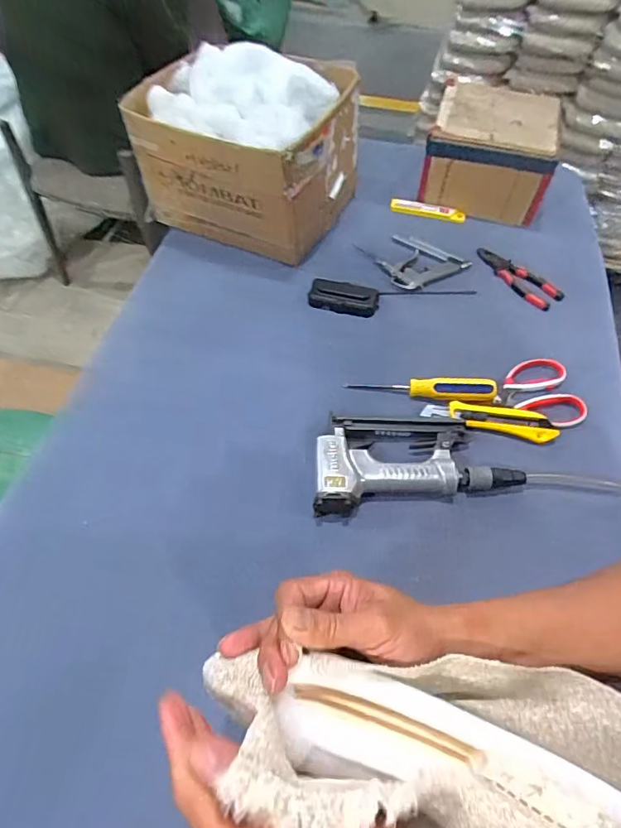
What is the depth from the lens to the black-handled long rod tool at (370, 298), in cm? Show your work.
Edges: (312, 282), (474, 295)
Physical size across the line of sight ≈ 25.6 cm
Size in pixels = sqrt((474 - 312)^2 + (295 - 282)^2) = 163 px
Focal length ≈ 490 px
Depth = focal length * physical size / size in pixels = 490 * 25.6 / 163 = 77.0 cm
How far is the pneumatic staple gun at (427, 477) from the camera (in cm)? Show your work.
Edges: (316, 473), (526, 475)
Physical size across the line of sight ≈ 26.0 cm
Size in pixels = sqrt((526 - 316)^2 + (475 - 473)^2) = 210 px
Depth = focal length * physical size / size in pixels = 490 * 26.0 / 210 = 60.7 cm
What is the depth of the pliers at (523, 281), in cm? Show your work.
Edges: (478, 248), (558, 302)
Physical size across the line of sight ≈ 15.9 cm
Size in pixels = sqrt((558 - 478)^2 + (302 - 248)^2) = 97 px
Depth = focal length * physical size / size in pixels = 490 * 15.9 / 97 = 80.3 cm
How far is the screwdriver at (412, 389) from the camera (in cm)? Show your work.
Edges: (347, 388), (498, 388)
Physical size across the line of sight ≈ 20.5 cm
Size in pixels = 498 - 347 = 151 px
Depth = focal length * physical size / size in pixels = 490 * 20.5 / 151 = 66.5 cm
